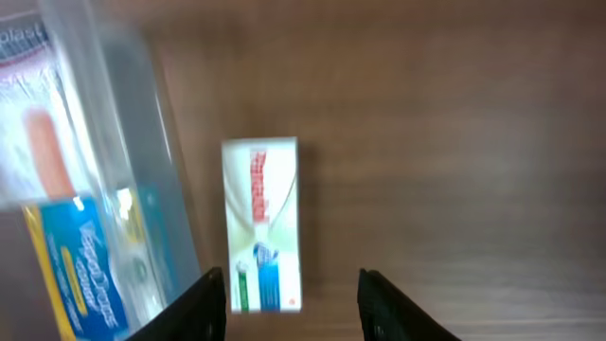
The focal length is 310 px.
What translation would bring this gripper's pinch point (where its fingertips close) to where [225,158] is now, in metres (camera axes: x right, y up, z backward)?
(-0.049, 0.042, -0.109)

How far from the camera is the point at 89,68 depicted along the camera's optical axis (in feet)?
0.648

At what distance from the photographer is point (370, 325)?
84 mm

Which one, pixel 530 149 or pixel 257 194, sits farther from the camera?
pixel 530 149

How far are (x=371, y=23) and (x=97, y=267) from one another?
252 millimetres

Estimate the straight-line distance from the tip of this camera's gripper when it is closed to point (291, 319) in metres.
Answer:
0.171

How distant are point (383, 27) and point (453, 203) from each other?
0.139 m

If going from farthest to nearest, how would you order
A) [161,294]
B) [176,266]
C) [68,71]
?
[176,266] > [161,294] > [68,71]

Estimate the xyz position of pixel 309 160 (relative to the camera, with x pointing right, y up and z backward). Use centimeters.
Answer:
(0.7, 0.7, -22.8)

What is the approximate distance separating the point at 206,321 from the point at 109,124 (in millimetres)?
188

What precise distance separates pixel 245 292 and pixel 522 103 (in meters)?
0.241

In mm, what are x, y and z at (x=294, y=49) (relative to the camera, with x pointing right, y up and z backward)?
(-4, 86, -220)

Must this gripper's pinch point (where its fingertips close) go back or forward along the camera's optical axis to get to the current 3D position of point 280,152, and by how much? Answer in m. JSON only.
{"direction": "forward", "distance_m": 0.107}

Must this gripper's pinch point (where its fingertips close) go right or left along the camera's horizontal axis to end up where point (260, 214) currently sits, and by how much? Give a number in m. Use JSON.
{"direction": "left", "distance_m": 0.026}

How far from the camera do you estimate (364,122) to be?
0.225 meters

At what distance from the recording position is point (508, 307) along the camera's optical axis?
24.0cm

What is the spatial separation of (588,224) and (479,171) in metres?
0.095

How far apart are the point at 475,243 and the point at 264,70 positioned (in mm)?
206

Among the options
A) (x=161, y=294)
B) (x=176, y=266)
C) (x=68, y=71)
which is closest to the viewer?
(x=68, y=71)

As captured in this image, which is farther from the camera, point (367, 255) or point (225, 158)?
point (367, 255)

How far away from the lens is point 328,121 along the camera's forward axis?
22.5 centimetres

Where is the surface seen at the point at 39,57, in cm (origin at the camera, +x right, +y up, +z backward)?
(-15.0, 6.5, -17.5)

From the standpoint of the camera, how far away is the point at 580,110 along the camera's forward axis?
8.74 inches

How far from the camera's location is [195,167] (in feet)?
0.756

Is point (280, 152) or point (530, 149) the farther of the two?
point (530, 149)

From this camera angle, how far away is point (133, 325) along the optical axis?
0.684 ft

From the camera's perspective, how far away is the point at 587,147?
0.738 ft
